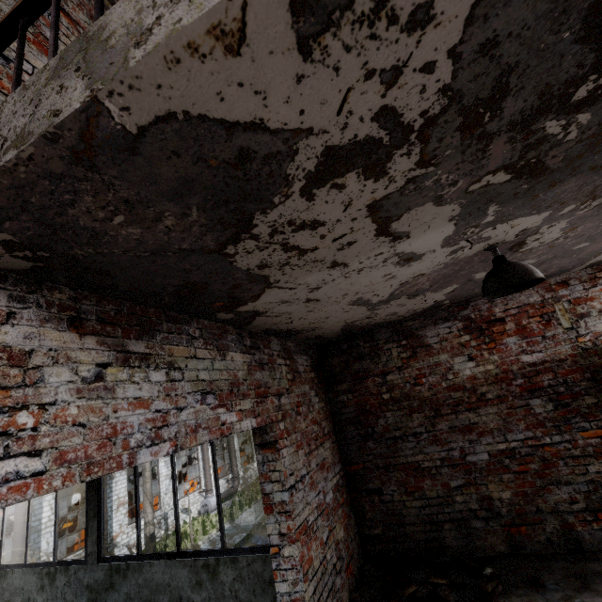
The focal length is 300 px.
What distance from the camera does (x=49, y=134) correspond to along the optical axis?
2.84ft

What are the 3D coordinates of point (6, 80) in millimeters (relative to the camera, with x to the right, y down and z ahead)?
(-1684, -1260, 1719)

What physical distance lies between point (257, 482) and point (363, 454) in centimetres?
3337

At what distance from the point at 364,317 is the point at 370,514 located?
2.99 meters

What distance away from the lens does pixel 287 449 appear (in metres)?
3.31

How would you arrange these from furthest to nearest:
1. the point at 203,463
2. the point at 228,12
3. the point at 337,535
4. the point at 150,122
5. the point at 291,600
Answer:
the point at 203,463 → the point at 337,535 → the point at 291,600 → the point at 150,122 → the point at 228,12

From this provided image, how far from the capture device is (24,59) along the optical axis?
6.13 feet

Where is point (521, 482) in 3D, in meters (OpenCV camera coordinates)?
(2.85, 2.34, 3.89)

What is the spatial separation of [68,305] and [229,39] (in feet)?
5.15

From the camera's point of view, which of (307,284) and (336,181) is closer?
(336,181)

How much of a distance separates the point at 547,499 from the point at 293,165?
5.05 meters

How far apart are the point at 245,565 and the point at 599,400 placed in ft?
15.7

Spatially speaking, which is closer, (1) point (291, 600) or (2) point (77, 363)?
(2) point (77, 363)

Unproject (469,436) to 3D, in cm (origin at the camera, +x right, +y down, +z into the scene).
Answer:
(236, 190, 421)

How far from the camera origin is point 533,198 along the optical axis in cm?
187

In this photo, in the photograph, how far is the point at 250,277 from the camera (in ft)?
6.74

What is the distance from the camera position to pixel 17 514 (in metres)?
14.6

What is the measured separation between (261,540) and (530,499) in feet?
61.6

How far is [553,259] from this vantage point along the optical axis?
329 centimetres

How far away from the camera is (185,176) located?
1.11 m

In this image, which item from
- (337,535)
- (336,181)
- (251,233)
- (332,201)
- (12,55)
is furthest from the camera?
(337,535)

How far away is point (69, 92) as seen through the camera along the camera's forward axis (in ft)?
2.79

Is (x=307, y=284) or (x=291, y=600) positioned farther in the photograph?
(x=291, y=600)
